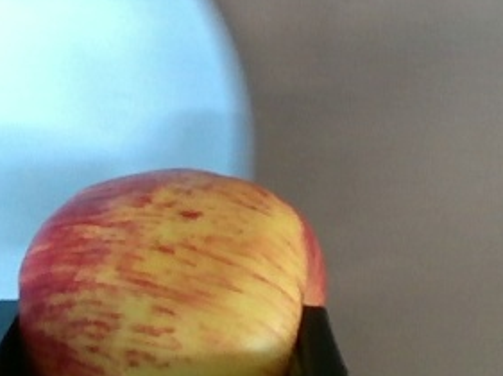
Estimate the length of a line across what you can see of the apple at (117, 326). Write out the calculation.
Physical size ≈ 5.7 cm
Endpoints: (20, 303), (288, 367)
Size in pixels = √((288 - 20)² + (367 - 303)²) = 276 px
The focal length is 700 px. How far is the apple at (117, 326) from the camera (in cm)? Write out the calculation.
Depth = focal length × physical size / size in pixels = 700 × 5.7 / 276 = 14.5 cm
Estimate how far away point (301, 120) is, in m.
0.25
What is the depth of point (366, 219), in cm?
26.8
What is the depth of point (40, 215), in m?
0.23
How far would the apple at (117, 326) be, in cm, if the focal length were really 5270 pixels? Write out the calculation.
Depth = focal length × physical size / size in pixels = 5270 × 5.7 / 276 = 108.8 cm
